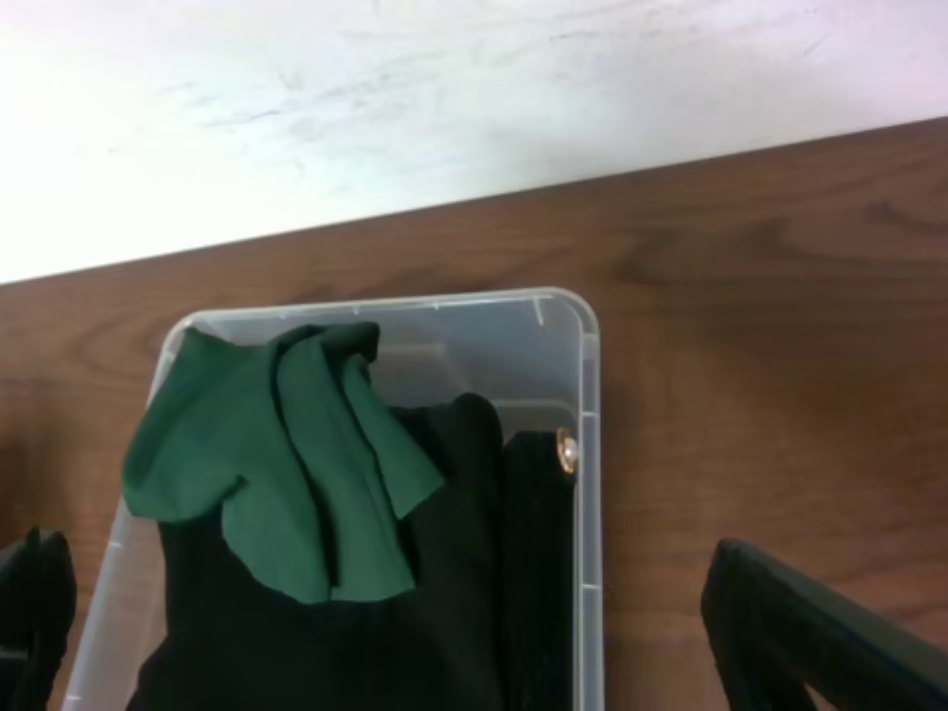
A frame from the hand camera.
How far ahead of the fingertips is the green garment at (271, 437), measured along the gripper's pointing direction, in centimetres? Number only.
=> 21
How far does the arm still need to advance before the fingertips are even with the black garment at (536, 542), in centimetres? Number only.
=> 18
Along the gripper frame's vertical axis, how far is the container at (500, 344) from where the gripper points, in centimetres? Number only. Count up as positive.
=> -9
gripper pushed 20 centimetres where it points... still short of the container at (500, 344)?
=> yes
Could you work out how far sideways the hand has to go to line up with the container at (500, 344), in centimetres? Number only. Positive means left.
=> -7
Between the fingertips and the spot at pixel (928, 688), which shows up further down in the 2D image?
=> the spot at pixel (928, 688)
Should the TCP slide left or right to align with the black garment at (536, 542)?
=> right
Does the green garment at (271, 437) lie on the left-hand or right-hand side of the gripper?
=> left
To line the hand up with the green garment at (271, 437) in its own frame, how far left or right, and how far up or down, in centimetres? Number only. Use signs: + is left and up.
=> (6, -11)
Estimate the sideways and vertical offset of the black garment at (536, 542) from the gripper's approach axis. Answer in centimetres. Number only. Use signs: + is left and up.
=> (-7, -14)
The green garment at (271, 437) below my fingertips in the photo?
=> no
